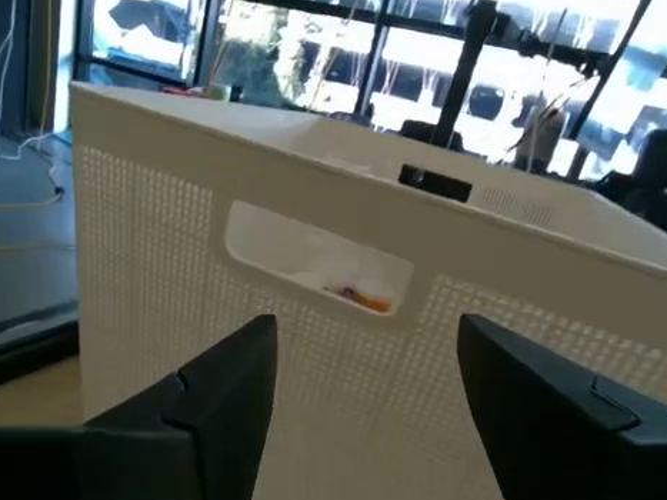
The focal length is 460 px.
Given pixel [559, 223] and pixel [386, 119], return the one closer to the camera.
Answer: pixel [559, 223]
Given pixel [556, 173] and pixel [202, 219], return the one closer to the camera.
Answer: pixel [202, 219]
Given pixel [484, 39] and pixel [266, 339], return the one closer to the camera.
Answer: pixel [266, 339]
